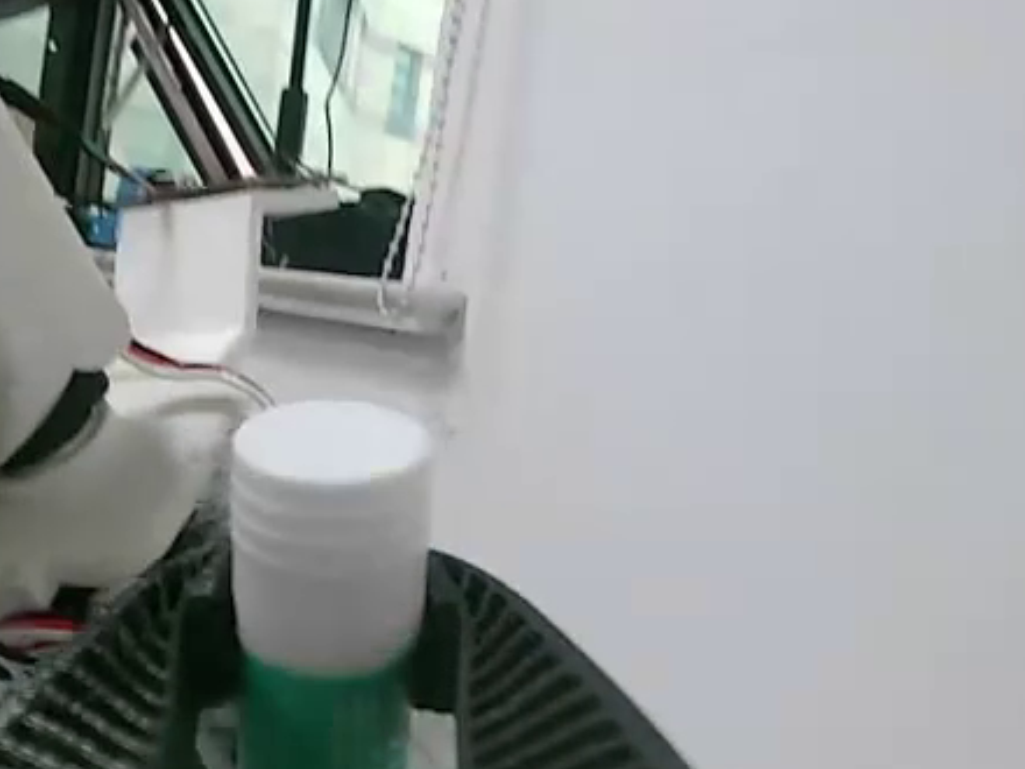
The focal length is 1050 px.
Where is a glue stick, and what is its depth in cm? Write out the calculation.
Location: (331, 476)
Edges: (245, 657), (406, 657)
Apparent span = 406 - 245 = 161 px
Real span ≈ 1.7 cm
Depth = focal length · real span / apparent span = 1050 · 1.7 / 161 = 11.1 cm
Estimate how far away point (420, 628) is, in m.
0.12
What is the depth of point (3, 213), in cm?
14.1
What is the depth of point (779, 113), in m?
0.54
